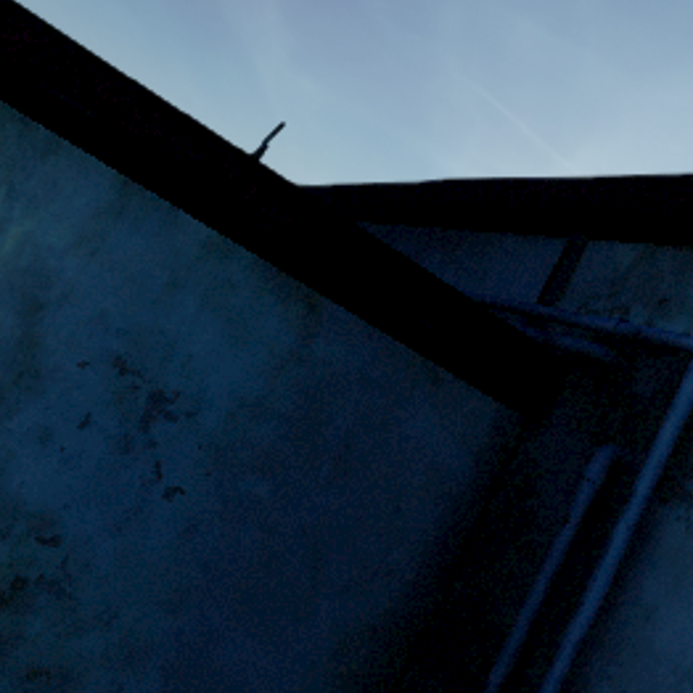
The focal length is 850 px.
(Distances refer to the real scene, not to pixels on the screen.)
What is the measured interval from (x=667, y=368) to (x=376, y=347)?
3.21 feet

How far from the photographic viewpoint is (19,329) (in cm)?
257

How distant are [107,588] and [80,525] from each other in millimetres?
233

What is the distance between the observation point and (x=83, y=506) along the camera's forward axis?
108 inches

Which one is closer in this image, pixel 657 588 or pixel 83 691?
pixel 657 588

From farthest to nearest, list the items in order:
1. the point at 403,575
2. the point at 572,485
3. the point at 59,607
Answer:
the point at 403,575, the point at 572,485, the point at 59,607

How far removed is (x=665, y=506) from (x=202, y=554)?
1478 mm

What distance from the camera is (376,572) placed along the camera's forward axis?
3231mm

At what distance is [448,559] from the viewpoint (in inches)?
132

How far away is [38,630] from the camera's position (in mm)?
2761

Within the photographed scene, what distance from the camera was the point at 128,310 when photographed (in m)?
2.69

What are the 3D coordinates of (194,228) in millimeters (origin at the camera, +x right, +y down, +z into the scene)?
(-509, -396, 2734)

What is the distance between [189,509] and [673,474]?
154 cm

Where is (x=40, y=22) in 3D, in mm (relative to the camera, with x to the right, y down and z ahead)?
(-913, -963, 2349)

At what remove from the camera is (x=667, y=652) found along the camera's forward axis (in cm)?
253

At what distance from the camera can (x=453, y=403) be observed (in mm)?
3246

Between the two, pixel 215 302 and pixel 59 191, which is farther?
pixel 215 302

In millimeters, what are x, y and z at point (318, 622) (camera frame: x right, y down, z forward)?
(-114, 949, 3166)

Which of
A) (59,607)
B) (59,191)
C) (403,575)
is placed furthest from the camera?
(403,575)

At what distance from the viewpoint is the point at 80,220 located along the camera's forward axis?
2582mm

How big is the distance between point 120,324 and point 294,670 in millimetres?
1384

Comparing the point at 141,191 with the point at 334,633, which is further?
the point at 334,633

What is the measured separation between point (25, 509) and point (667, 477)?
6.54ft
